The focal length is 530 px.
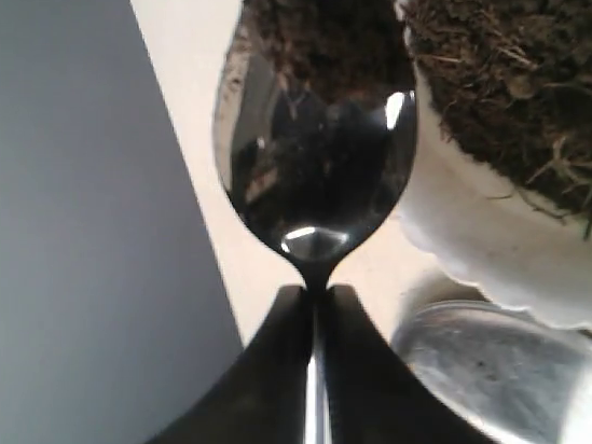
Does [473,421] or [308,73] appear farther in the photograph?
[473,421]

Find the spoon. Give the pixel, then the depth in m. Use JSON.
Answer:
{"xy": [314, 156], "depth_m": 0.102}

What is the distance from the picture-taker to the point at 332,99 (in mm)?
98

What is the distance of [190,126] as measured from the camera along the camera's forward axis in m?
0.413

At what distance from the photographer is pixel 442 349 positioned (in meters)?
0.298

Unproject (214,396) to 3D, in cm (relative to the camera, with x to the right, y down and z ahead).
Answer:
(-1.1, 2.4, 7.7)

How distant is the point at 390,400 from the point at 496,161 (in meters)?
0.096

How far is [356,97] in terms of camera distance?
3.90 inches

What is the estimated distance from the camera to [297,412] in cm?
7.2

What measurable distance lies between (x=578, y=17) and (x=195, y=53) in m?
0.284

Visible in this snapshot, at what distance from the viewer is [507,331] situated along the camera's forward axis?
0.254m

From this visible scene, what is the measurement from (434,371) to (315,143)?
246 millimetres

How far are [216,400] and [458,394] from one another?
0.874 feet

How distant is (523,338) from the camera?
24.9 cm

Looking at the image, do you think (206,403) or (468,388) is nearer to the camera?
(206,403)

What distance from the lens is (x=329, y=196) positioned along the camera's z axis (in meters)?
0.104

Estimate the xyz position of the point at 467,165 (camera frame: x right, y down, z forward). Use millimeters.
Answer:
(51, -17, 155)

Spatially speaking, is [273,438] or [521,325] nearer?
[273,438]
